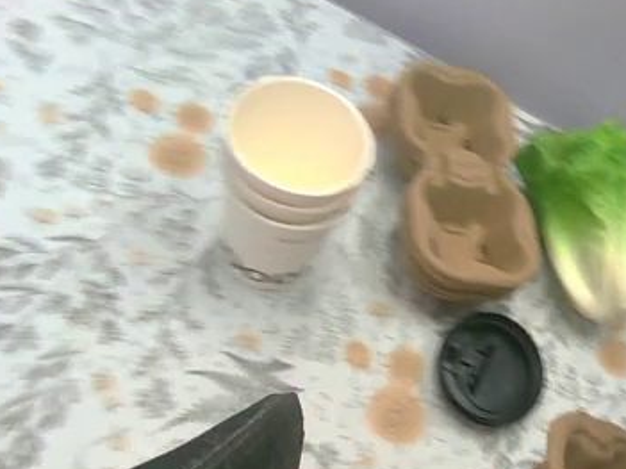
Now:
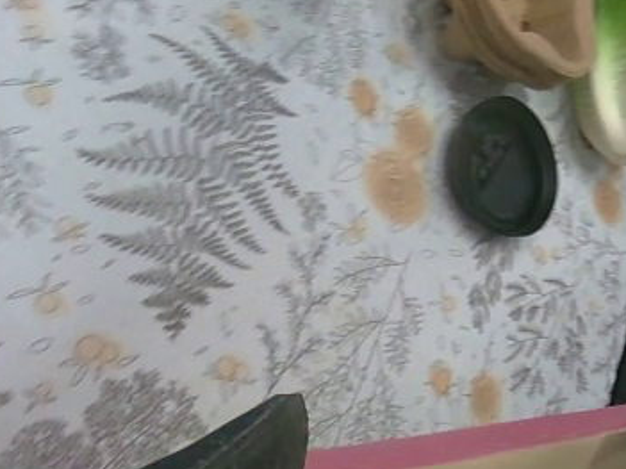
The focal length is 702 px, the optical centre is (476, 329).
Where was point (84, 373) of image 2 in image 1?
out of view
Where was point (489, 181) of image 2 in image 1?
[479, 383]
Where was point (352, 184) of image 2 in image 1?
[357, 426]
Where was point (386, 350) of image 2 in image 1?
out of view
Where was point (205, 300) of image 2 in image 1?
out of view
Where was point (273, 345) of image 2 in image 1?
out of view
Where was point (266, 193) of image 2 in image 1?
hidden
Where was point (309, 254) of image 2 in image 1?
out of view
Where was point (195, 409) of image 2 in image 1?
out of view
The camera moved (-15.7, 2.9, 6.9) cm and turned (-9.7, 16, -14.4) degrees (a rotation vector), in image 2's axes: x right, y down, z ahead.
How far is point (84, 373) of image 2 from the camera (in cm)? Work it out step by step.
Same point in image 1: out of view, so can't triangulate
Depth by eye ~ 28.9 cm
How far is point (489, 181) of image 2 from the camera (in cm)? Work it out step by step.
Same point in image 1: (479, 383)
Lens distortion: small
With the camera's turn undone = (479, 383) rotated by (9.7, -16, 14.4) degrees = (280, 238)
Parallax in x = 280 - 489 = -209 px
Pixels from centre = 280 - 476 = -196 px
Depth = (focal length * move right - pixels from centre * move ahead) / parallax = (702 * (-15.7) - (-196) * 6.9) / (-209) = (-11021.4 - (-1352.4)) / (-209) = -9669 / (-209) = 46.3 cm
